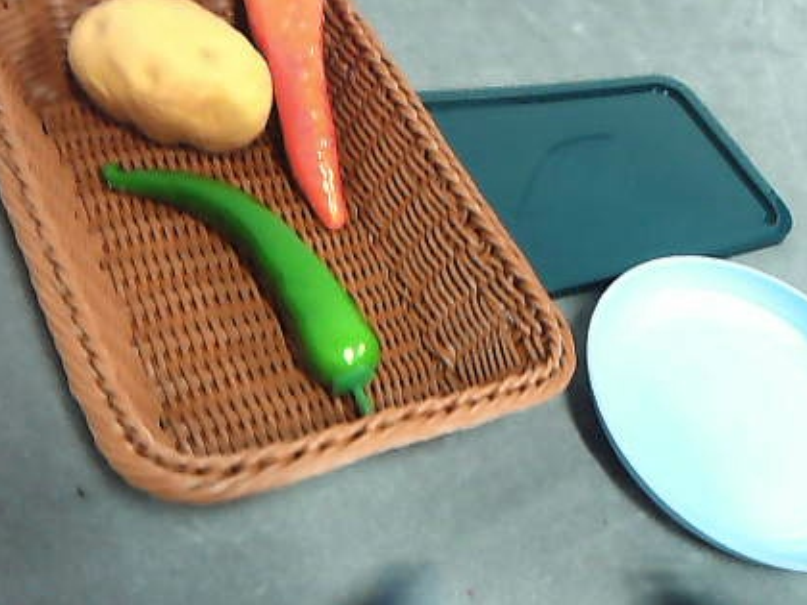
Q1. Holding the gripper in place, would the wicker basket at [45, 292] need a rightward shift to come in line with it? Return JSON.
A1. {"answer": true}

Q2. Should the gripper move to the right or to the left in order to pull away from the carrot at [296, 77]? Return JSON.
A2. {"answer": "right"}

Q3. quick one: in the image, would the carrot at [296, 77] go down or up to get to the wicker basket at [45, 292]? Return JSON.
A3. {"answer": "down"}

